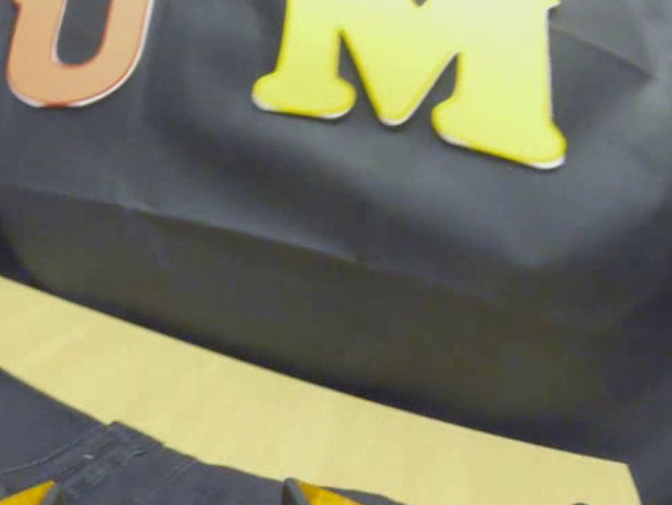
> I want to know how far the spot at <143, 400> is from the camera. I need it in centimeters. A rough figure will do. Don't use digits.
forty-nine centimetres
> What distance separates the spot at <93, 47> from the camera in centimeters? A rough figure will do. Don't use digits.
sixty-one centimetres
> How far back is the spot at <391, 326> relative to the spot at <529, 164>, as seen by the camera in centimeters? A rough figure will do. Don't use digits.
eight centimetres
> Say which is nearer to the lens: the spot at <180, 12> or the spot at <138, 393>.
the spot at <138, 393>
> distance from the spot at <391, 326> to the spot at <312, 384> in centimeters? A rough figure will do. Don't use digits.
sixteen centimetres
> Please tell me the depth of the spot at <312, 384> as seen from the camera. I need it in centimeters. A rough figure will do. Don't use digits.
sixty-four centimetres
